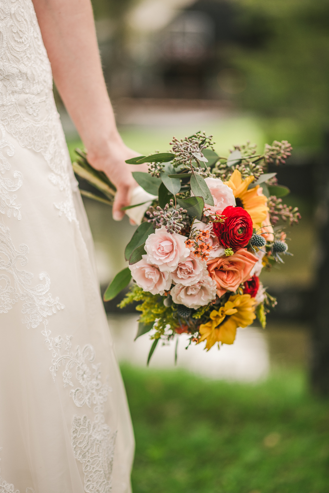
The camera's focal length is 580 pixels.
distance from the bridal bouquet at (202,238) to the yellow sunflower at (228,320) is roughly 12.9 centimeters
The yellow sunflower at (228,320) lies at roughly 80.8 centimeters from the camera.
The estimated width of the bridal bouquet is 29.5 centimeters.
